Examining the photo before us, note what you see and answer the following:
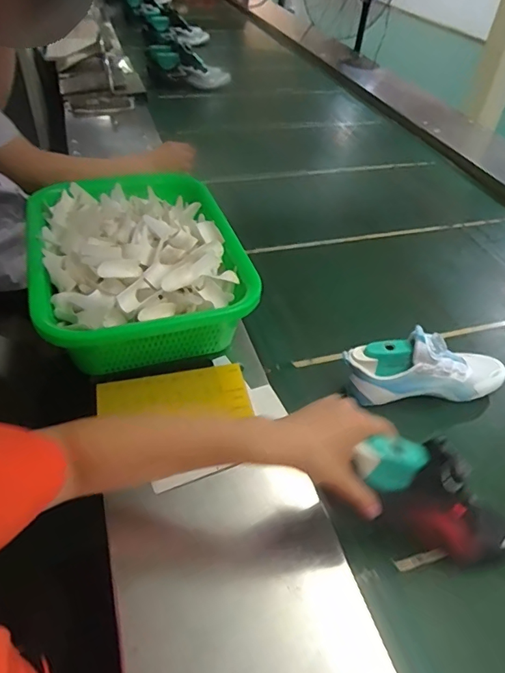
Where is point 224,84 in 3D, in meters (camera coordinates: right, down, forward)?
(-0.106, -0.943, 1.768)

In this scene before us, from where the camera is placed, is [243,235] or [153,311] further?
[243,235]

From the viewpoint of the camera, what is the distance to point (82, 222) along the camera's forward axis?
0.73m

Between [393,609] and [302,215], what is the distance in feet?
3.41

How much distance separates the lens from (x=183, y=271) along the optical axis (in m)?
0.65

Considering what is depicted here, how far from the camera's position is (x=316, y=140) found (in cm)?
178.3

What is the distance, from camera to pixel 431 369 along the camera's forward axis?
64.8cm

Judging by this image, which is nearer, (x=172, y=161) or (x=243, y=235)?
(x=172, y=161)

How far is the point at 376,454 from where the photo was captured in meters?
0.45

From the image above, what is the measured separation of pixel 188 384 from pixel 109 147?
3.227 ft

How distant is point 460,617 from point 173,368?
1.475 feet

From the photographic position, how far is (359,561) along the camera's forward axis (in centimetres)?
52.1

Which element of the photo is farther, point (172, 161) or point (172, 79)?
point (172, 79)

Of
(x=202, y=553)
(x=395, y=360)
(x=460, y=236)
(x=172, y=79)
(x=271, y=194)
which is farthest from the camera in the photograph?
(x=172, y=79)

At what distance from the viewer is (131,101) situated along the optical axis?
4.875 feet

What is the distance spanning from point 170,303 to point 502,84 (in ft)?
5.43

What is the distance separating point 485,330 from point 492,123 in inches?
50.81

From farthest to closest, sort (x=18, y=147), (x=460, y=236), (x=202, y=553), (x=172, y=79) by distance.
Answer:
(x=172, y=79)
(x=460, y=236)
(x=18, y=147)
(x=202, y=553)

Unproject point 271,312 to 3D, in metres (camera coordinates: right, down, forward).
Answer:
(0.032, -0.041, 0.795)

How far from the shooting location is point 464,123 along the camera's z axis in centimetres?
174.8

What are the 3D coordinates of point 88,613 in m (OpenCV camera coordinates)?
(-0.179, 0.302, 0.514)

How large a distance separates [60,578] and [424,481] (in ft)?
1.33

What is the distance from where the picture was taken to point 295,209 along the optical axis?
130.6cm
